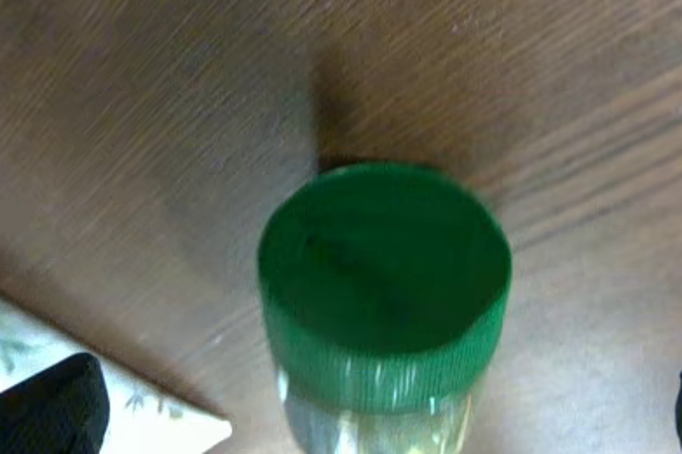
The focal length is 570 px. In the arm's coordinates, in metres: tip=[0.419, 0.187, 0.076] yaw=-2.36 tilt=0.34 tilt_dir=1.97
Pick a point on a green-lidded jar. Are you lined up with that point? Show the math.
Green-lidded jar: at (384, 250)
Going straight down, the gripper lands at: (427, 106)
Error right in the picture ≈ -0.006 m
Error up in the picture ≈ -0.021 m
Picture right, in the arm's axes = (cos(yaw), sin(yaw)) = (cos(-2.36), sin(-2.36)) = (-0.710, -0.704)
Picture up, in the arm's axes = (-sin(yaw), cos(yaw)) = (0.704, -0.710)
Move = error right · picture right + error up · picture up = -0.006 · (-0.710, -0.704) + (-0.021) · (0.704, -0.710) = (-0.011, 0.019) m
New position = tip + move = (0.419, 0.187) + (-0.011, 0.019) = (0.408, 0.206) m
Length of the move = √((-0.011)² + 0.019²) = 0.022 m
Lined up (within 0.02 m)? 0.022 ≥ 0.02, so no
